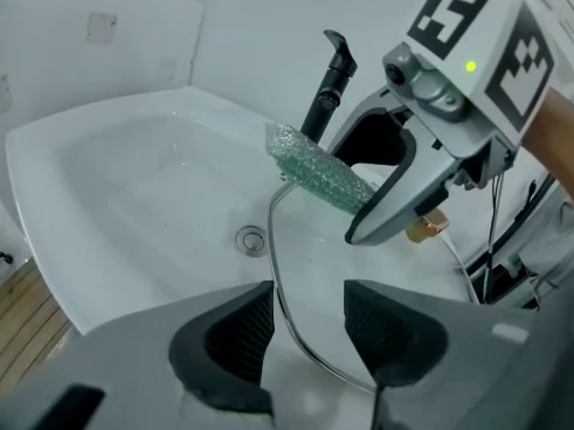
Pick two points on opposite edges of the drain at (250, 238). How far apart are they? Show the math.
Physical size ≈ 5.4 cm
Opposite edges: (250, 224), (250, 256)
Size in the image = 256 − 224 = 32 px
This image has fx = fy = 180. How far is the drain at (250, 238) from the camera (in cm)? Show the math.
Distance = focal length × physical size / size in the image = 180 × 5.4 / 32 = 30.4 cm
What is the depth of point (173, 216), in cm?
24.6
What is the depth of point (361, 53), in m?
0.295
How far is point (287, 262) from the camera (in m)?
0.275
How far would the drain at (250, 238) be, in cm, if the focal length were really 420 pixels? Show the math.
Distance = focal length × physical size / size in the image = 420 × 5.4 / 32 = 70.9 cm
